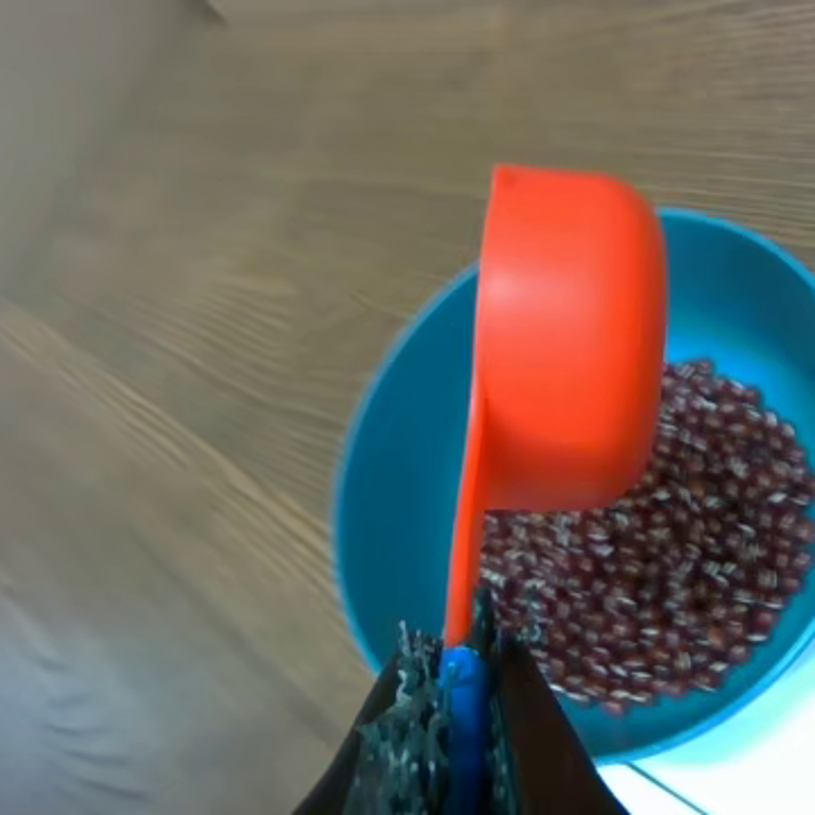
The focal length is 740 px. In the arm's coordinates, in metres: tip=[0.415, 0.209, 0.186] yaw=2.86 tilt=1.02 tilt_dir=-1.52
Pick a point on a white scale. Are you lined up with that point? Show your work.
White scale: pixel (768, 766)
Spot straight below the gripper: (678, 736)
Offset right in the picture ≈ 0.007 m
Offset up in the picture ≈ -0.003 m
Picture right, in the arm's axes = (cos(yaw), sin(yaw)) = (cos(2.86), sin(2.86)) = (-0.961, 0.278)
Picture up, in the arm's axes = (-sin(yaw), cos(yaw)) = (-0.278, -0.961)
Move = offset right × picture right + offset up × picture up = 0.007 × (-0.961, 0.278) + (-0.003) × (-0.278, -0.961) = (-0.006, 0.005) m
Target = tip + move = (0.415, 0.209) + (-0.006, 0.005) = (0.409, 0.214) m
Length of the move = √((-0.006)² + 0.005²) = 0.008 m
Lined up (within 0.02 m)? 0.008 < 0.02, so yes
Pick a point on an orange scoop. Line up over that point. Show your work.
Orange scoop: pixel (571, 256)
Spot straight below the gripper: (678, 736)
Offset right in the picture ≈ 0.018 m (measured parallel to the ground, though from here the point appears left of the landing spot)
Offset up in the picture ≈ 0.058 m
Picture right, in the arm's axes = (cos(yaw), sin(yaw)) = (cos(2.86), sin(2.86)) = (-0.961, 0.278)
Picture up, in the arm's axes = (-sin(yaw), cos(yaw)) = (-0.278, -0.961)
Move = offset right × picture right + offset up × picture up = 0.018 × (-0.961, 0.278) + 0.058 × (-0.278, -0.961) = (-0.033, -0.051) m
Target = tip + move = (0.415, 0.209) + (-0.033, -0.051) = (0.382, 0.158) m
Length of the move = √((-0.033)² + (-0.051)²) = 0.061 m
Lined up before moving (within 0.02 m)? 0.061 ≥ 0.02, so no
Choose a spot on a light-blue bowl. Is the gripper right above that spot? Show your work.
Light-blue bowl: pixel (757, 318)
Spot straight below the gripper: (678, 736)
Offset right in the picture ≈ 0.033 m
Offset up in the picture ≈ 0.124 m
Picture right, in the arm's axes = (cos(yaw), sin(yaw)) = (cos(2.86), sin(2.86)) = (-0.961, 0.278)
Picture up, in the arm's axes = (-sin(yaw), cos(yaw)) = (-0.278, -0.961)
Move = offset right × picture right + offset up × picture up = 0.033 × (-0.961, 0.278) + 0.124 × (-0.278, -0.961) = (-0.066, -0.110) m
Target = tip + move = (0.415, 0.209) + (-0.066, -0.110) = (0.349, 0.099) m
Length of the move = √((-0.066)² + (-0.110)²) = 0.128 m
Lined up (within 0.02 m)? 0.128 ≥ 0.02, so no
